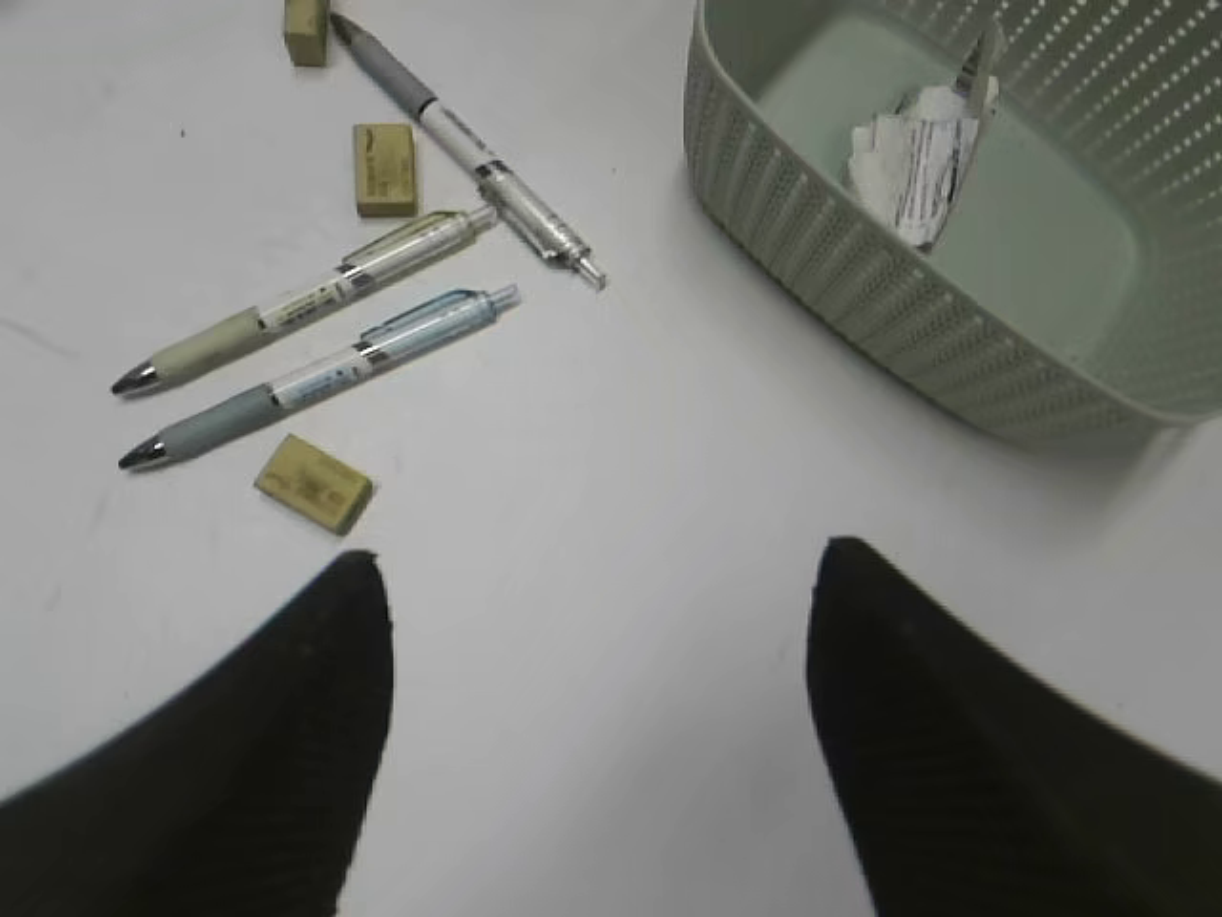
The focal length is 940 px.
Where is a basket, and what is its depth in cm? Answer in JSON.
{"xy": [1062, 310], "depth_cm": 37.1}
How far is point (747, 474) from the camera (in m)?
0.344
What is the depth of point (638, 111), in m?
0.373
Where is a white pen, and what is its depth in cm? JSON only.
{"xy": [430, 237], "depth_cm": 34.3}
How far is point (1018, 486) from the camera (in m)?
0.355
